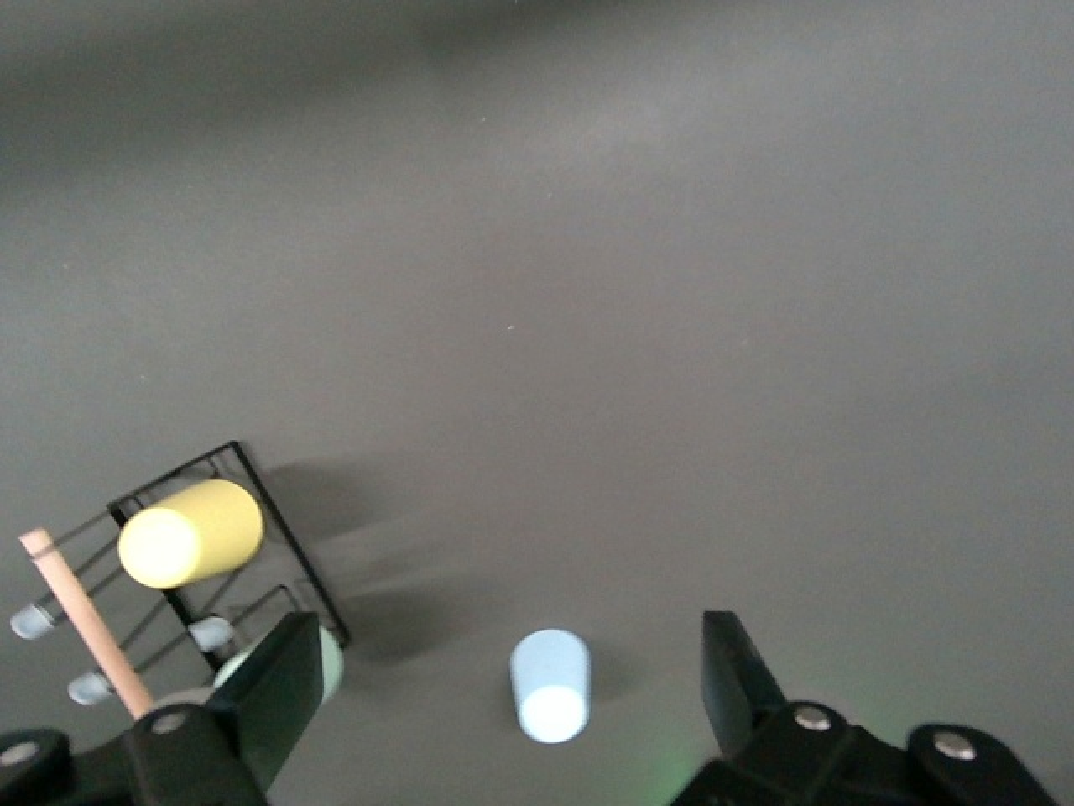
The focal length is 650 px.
I'd like to know the width of the blue cup at (551, 682).
=> 7.1 centimeters.
Straight-line distance, the blue cup at (551, 682) to the holder at (297, 565)?
=> 26.4 centimeters.
The yellow cup at (190, 534) — how wide is it in reality?
=> 6.9 centimeters.
Looking at this picture, how long is the yellow cup at (190, 534)?
=> 10.7 centimeters.
